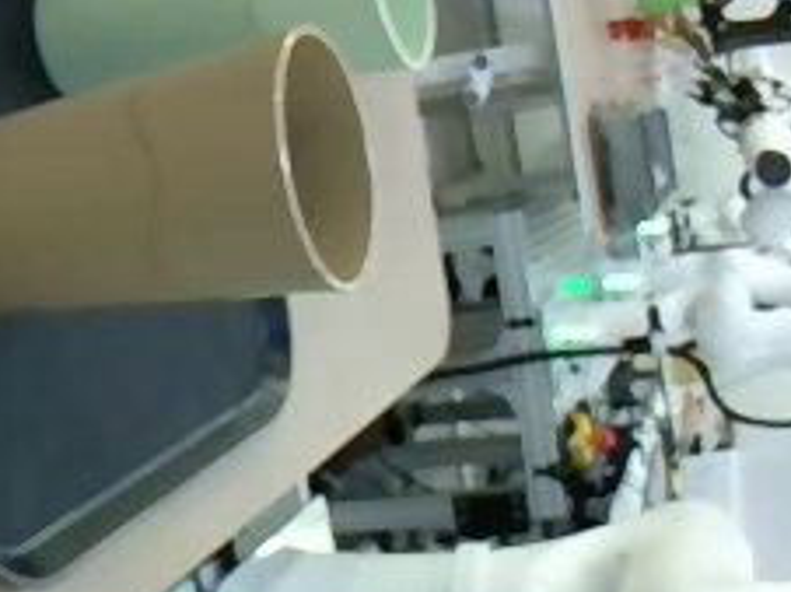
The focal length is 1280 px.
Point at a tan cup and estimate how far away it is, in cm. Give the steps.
Location: (204, 183)
Edges: (104, 93), (165, 302)
Apparent size = √((165 - 104)² + (302 - 93)²) = 218 px
Real size ≈ 7.0 cm
Depth = focal length × real size / apparent size = 1280 × 7.0 / 218 = 41.1 cm
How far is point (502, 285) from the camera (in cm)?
256.1
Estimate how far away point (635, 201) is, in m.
2.431
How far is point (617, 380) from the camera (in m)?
2.491
